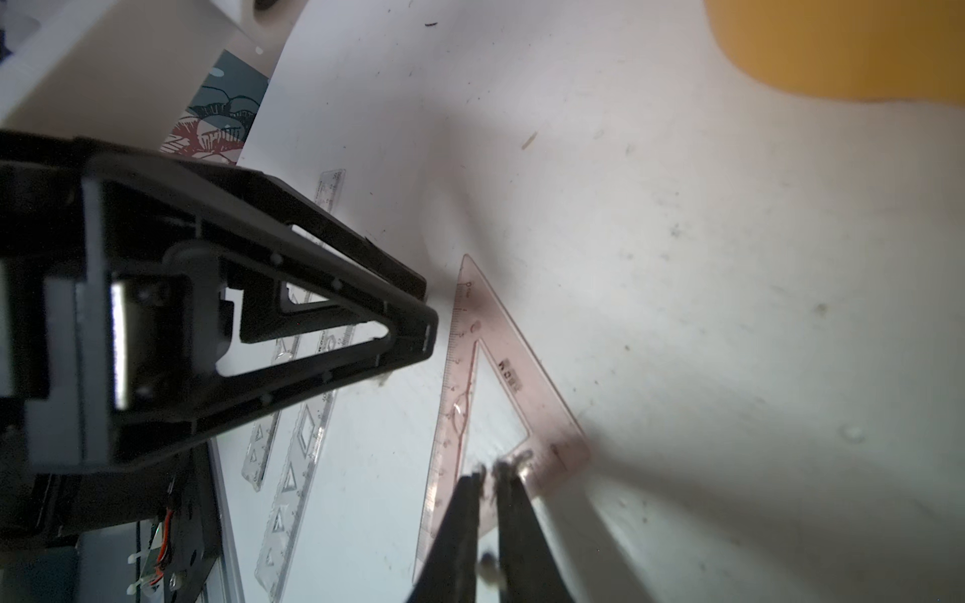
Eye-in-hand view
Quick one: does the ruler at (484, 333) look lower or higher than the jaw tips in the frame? Higher.
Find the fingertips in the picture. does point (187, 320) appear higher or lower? Higher.
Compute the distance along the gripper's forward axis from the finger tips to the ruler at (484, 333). 4.9 centimetres.
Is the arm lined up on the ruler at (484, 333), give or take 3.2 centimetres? Yep.
